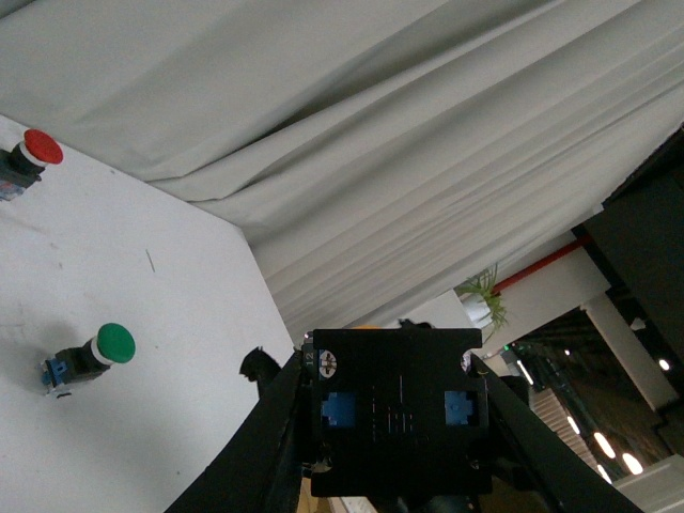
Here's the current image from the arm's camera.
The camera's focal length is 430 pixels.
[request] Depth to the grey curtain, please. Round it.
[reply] The depth is 91 centimeters.
